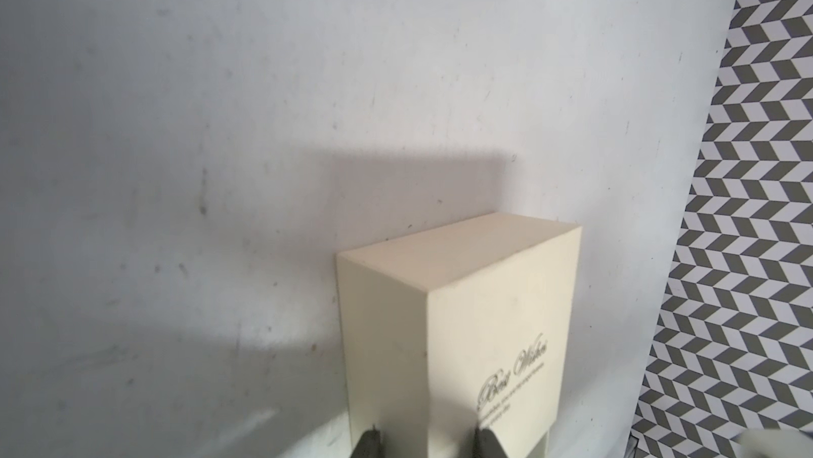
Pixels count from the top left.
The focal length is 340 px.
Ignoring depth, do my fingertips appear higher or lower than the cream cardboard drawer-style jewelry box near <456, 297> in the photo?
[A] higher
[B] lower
B
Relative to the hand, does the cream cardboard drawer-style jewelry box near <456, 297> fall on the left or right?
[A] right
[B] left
A
